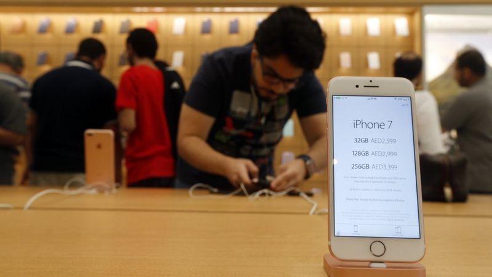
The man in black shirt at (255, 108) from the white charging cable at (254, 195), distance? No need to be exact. 0.4 meters.
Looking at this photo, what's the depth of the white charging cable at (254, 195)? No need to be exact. 2.4 meters.
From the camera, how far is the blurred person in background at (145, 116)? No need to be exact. 3.2 meters.
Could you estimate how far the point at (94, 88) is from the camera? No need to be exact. 3.3 meters.
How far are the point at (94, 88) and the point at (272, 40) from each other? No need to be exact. 1.3 meters.
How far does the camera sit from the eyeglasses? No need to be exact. 2.4 meters.
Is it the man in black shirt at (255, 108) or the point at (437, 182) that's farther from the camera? The man in black shirt at (255, 108).
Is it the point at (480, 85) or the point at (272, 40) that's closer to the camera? The point at (272, 40).
